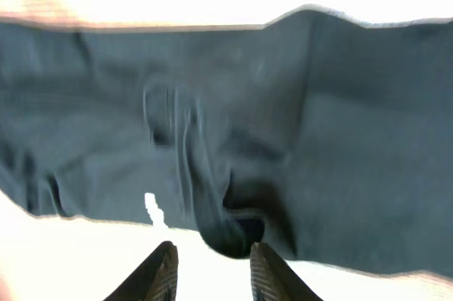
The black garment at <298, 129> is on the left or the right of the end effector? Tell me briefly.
right
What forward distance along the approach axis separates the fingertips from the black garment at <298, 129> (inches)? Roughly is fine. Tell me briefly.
Approx. 5 inches.
